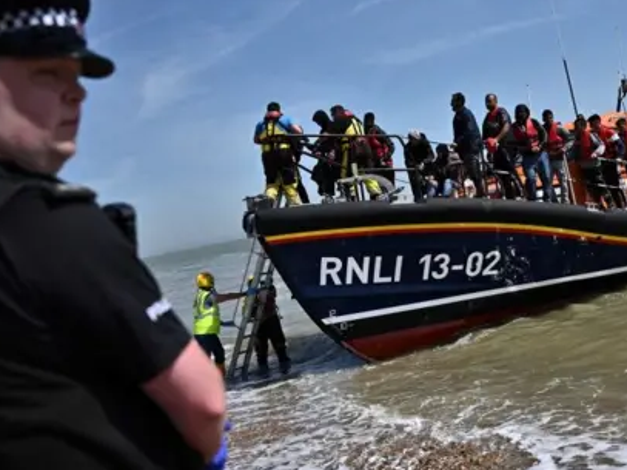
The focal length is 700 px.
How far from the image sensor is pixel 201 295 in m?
9.24

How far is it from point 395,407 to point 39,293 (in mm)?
5602

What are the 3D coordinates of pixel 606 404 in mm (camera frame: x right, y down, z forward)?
(2249, 1304, 5263)

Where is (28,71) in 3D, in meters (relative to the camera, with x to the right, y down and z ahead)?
(-0.46, -0.26, 1.17)

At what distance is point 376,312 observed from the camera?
26.3ft

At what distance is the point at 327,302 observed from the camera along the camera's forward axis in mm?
7774

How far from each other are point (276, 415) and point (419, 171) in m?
3.26

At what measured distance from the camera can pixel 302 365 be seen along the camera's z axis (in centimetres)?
997

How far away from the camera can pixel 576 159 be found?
10.9 m

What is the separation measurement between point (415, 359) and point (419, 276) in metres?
0.98

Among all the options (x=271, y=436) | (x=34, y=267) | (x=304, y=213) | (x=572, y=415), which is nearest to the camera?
(x=34, y=267)

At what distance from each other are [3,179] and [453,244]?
7.46 meters

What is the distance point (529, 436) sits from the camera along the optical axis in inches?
190

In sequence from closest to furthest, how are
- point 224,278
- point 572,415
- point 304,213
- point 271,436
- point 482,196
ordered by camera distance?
point 572,415, point 271,436, point 304,213, point 482,196, point 224,278

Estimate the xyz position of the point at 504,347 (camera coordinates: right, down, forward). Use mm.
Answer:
(2153, 1268, 7796)

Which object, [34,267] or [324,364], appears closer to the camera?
[34,267]

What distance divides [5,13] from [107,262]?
0.43m

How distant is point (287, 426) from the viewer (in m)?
6.63

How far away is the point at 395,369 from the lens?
26.1 ft

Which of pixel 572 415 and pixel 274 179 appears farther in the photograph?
pixel 274 179

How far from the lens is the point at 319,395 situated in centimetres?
772

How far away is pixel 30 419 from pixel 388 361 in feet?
24.9

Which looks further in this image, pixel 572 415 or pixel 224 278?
pixel 224 278
